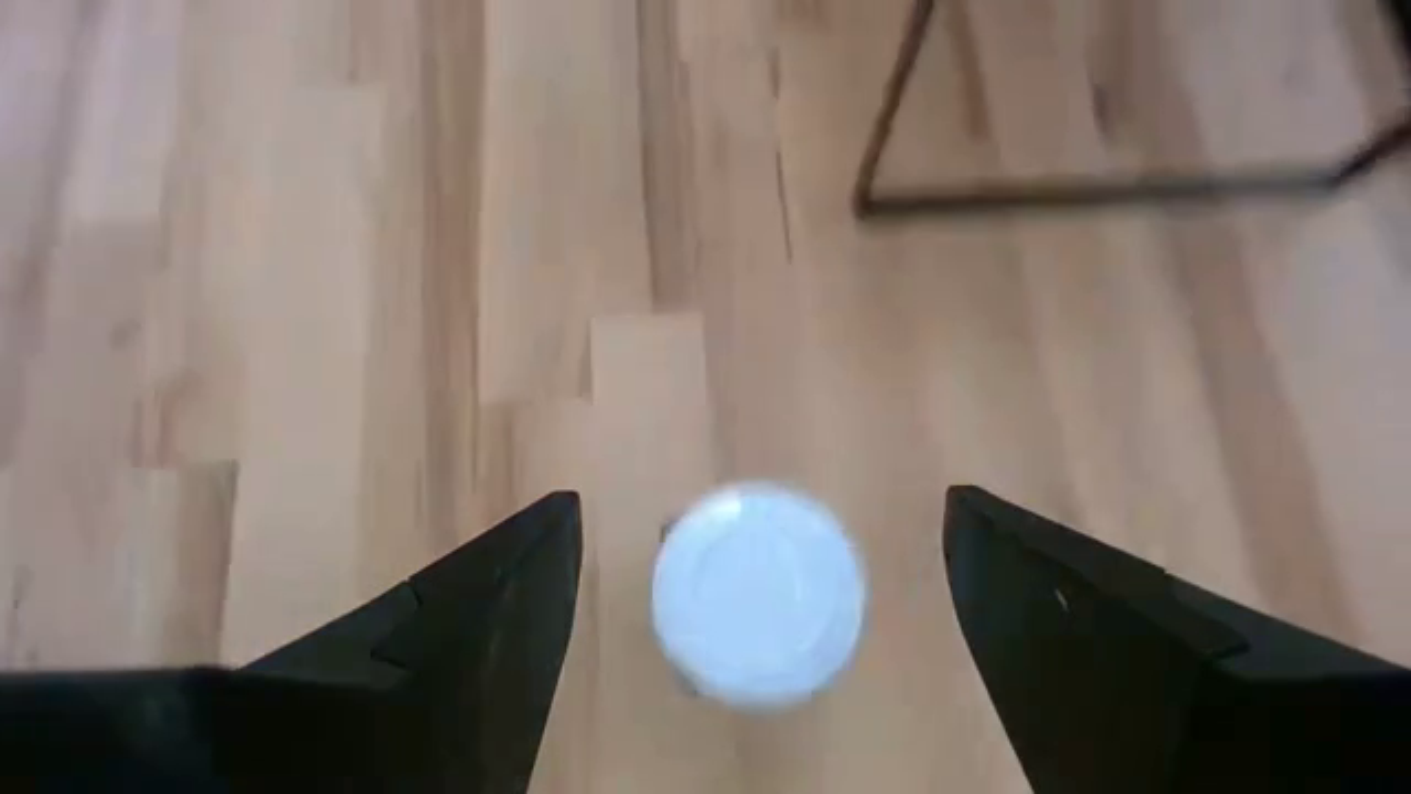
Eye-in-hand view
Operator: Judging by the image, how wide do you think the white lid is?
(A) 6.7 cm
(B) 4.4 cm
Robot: B
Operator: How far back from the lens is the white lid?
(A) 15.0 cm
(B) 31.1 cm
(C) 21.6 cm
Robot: A
